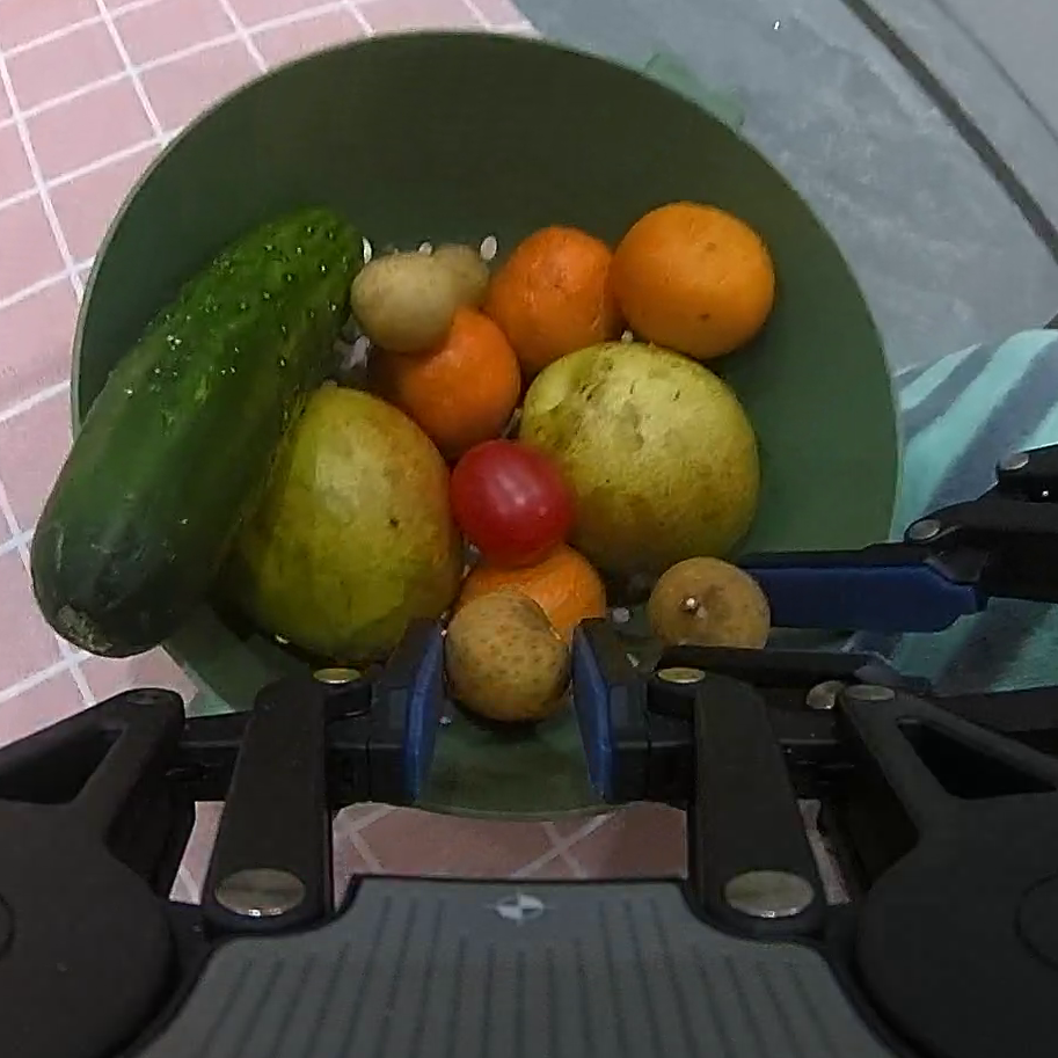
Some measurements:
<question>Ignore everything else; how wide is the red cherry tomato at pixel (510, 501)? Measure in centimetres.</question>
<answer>2.6 cm</answer>
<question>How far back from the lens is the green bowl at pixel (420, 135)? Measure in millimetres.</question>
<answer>235 mm</answer>
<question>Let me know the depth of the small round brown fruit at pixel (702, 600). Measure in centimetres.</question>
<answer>17.2 cm</answer>
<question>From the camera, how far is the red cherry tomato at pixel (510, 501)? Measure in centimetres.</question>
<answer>19.6 cm</answer>
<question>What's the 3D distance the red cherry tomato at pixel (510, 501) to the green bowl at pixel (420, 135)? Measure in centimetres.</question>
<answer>11.1 cm</answer>
